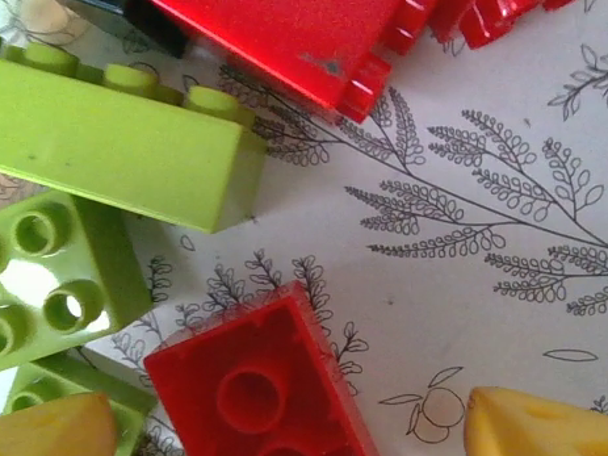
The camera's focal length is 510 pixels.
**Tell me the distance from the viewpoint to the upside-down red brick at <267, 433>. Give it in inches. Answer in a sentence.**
In this image, the depth of the upside-down red brick at <267, 433> is roughly 4 inches.

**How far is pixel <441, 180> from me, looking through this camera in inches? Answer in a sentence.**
Looking through the camera, pixel <441, 180> is about 4 inches away.

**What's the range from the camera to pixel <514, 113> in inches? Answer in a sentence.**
Pixel <514, 113> sits 4 inches from the camera.

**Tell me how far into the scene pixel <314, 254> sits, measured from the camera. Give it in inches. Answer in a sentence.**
Along the camera's viewing axis, pixel <314, 254> is 5 inches out.

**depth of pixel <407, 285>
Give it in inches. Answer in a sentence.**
From where the picture was taken, pixel <407, 285> is about 5 inches away.

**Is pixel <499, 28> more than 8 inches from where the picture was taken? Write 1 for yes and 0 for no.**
0

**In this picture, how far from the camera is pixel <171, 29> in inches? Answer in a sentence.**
The camera is separated from pixel <171, 29> by 4 inches.

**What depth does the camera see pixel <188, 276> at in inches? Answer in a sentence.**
The range from the camera to pixel <188, 276> is 5 inches.

